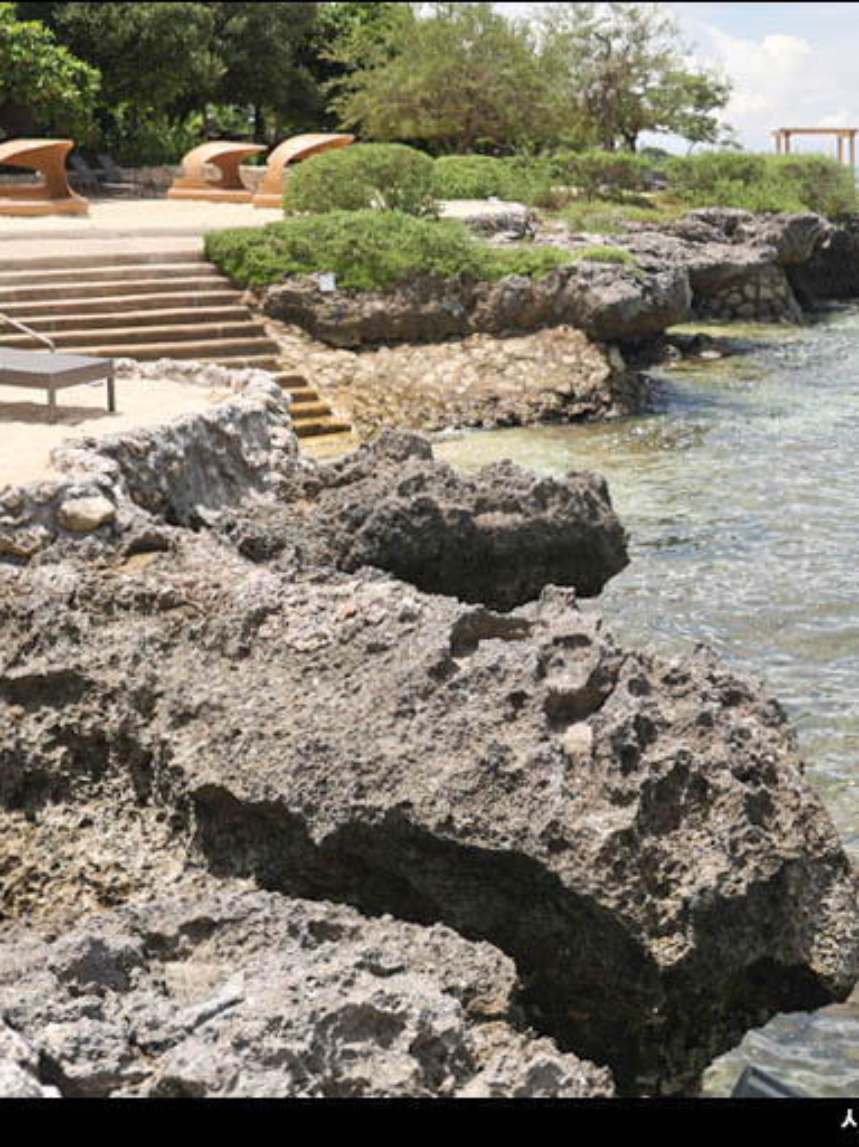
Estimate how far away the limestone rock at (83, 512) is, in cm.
695.1
